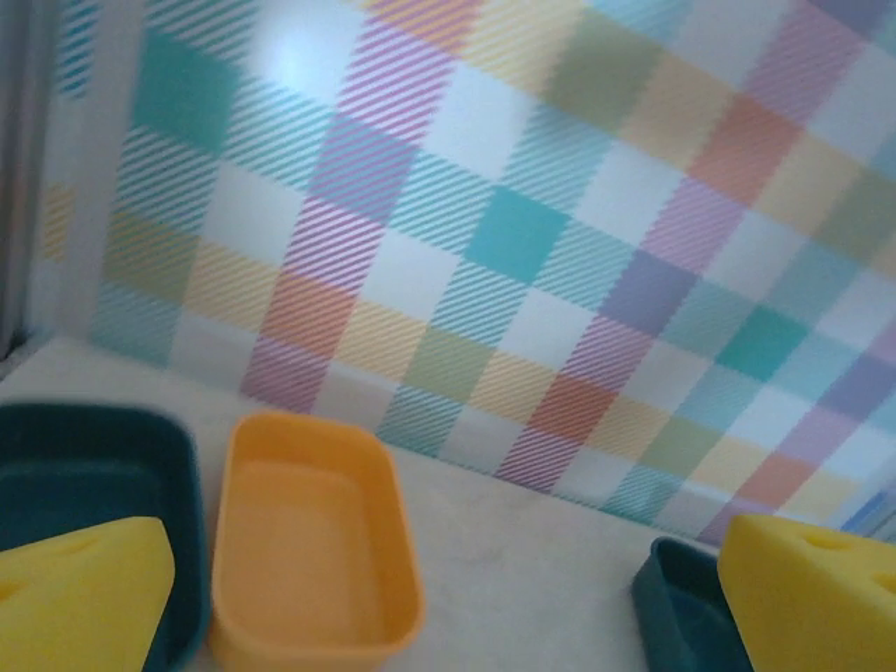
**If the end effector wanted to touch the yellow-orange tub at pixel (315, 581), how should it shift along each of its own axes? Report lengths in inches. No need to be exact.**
4 in left, then 13 in down, then 11 in forward

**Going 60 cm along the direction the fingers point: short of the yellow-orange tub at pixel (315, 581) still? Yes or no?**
no

